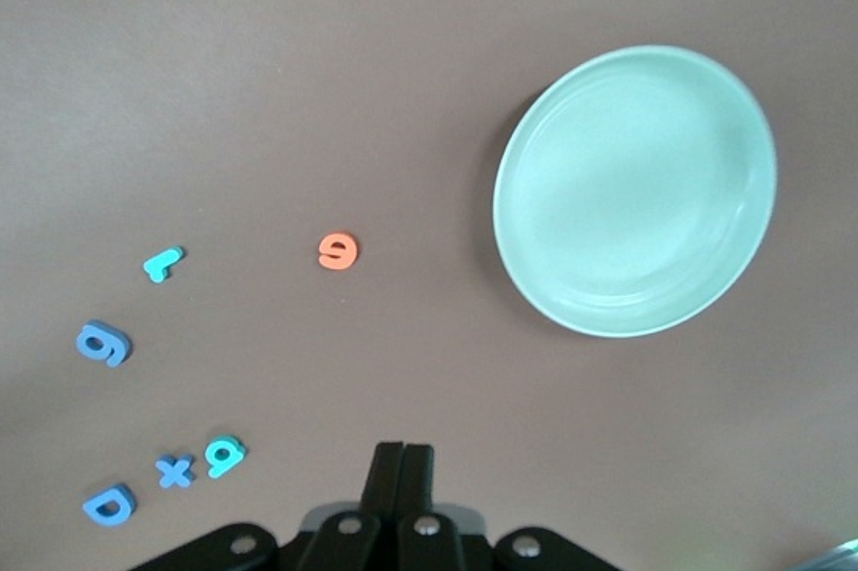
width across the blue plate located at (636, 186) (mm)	200
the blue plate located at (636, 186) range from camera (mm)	426
